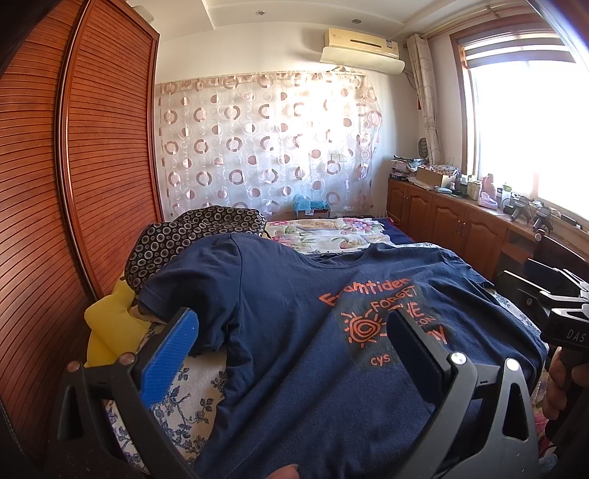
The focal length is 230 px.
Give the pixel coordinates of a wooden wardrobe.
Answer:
(74, 184)

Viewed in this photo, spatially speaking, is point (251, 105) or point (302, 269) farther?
point (251, 105)

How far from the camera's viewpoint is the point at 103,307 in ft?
1.202

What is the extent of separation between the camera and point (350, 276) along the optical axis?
0.426 metres

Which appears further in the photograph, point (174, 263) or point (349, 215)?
point (349, 215)

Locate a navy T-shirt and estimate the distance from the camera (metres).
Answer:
(295,316), 0.337 metres

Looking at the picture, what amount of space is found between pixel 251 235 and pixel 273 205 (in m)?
1.831

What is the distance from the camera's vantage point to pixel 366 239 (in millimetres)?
1295

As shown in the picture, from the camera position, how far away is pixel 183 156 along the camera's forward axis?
1907 mm

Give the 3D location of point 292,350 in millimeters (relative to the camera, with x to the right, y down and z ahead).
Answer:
(-1, 136, 268)

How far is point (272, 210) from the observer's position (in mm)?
2244

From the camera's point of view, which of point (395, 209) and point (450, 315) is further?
point (395, 209)

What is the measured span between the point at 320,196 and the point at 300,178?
0.270m

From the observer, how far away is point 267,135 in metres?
1.955

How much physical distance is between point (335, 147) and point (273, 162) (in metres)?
0.624

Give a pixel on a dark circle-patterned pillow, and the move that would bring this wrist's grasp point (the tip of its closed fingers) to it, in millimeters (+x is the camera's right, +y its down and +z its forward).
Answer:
[191,236], offset (-189, -51, 262)

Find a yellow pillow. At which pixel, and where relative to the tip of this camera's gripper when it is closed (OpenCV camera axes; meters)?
(110, 332), offset (-0.381, 0.148, 0.201)

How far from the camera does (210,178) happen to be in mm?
2035

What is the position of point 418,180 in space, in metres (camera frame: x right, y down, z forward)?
(1.164, -0.597, 1.799)

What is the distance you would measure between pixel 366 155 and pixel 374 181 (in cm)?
30.3

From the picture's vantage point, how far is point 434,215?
1.591 m
